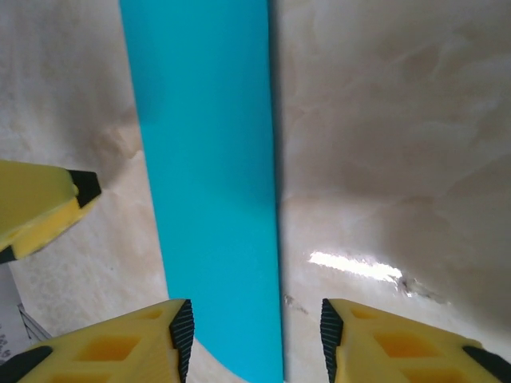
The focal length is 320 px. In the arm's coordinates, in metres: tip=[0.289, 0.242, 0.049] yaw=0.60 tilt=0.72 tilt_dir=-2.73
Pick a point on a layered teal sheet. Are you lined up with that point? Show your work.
Layered teal sheet: at (200, 60)
Spot straight below the gripper: (321, 261)
Gap right in the image ≈ -0.062 m
Gap up in the image ≈ 0.075 m
Image right, in the arm's axes = (cos(yaw), sin(yaw)) = (cos(0.60), sin(0.60)) = (0.825, 0.565)
Image up, in the arm's axes = (-sin(yaw), cos(yaw)) = (-0.565, 0.825)
Move = gap right × image right + gap up × image up = -0.062 × (0.825, 0.565) + 0.075 × (-0.565, 0.825) = (-0.094, 0.027) m
Target = tip + move = (0.289, 0.242) + (-0.094, 0.027) = (0.195, 0.269) m
Distance to move = √((-0.094)² + 0.027²) = 0.098 m
Lined up (within 0.02 m)? 0.098 ≥ 0.02, so no
